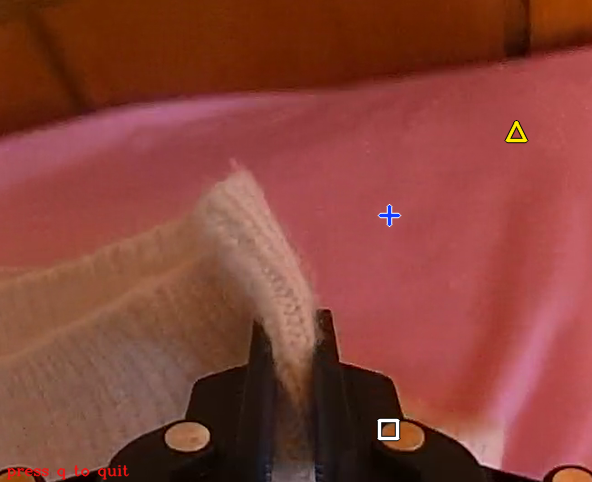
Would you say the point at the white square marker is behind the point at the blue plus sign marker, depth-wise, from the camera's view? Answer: no
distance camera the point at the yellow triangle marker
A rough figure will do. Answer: roughly 12 inches
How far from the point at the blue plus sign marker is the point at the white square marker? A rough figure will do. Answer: roughly 9 inches
